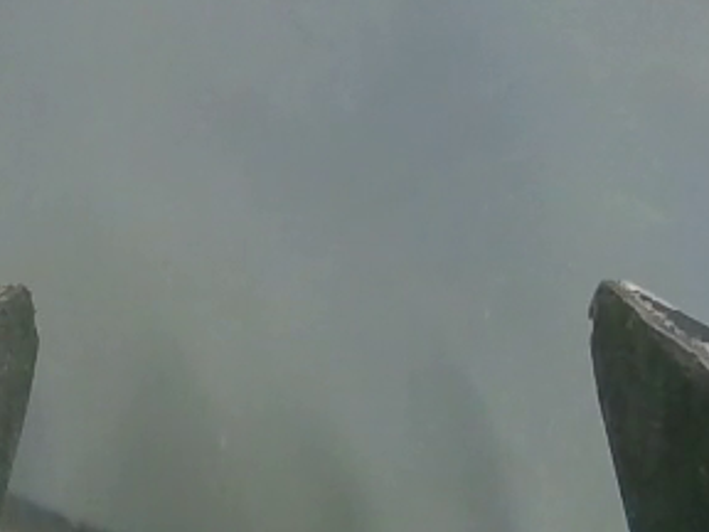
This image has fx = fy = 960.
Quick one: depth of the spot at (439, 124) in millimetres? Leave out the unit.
247
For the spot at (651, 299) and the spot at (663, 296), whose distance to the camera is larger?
spot at (663, 296)
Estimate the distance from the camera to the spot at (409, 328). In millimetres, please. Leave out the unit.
217
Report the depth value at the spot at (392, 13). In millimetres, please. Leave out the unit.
265
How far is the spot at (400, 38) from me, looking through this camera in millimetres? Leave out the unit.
261
